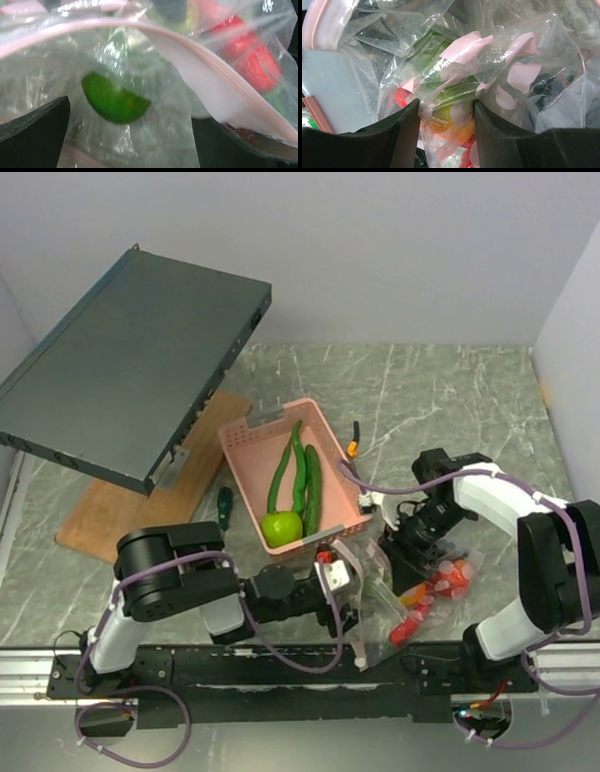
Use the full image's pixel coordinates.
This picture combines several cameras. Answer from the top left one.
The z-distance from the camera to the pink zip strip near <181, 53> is 0.097 metres.
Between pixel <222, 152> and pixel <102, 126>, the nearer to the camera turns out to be pixel <222, 152>.
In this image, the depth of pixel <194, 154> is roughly 0.156 metres.
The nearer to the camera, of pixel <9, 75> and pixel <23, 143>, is pixel <23, 143>.
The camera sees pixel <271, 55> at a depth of 0.172 metres.
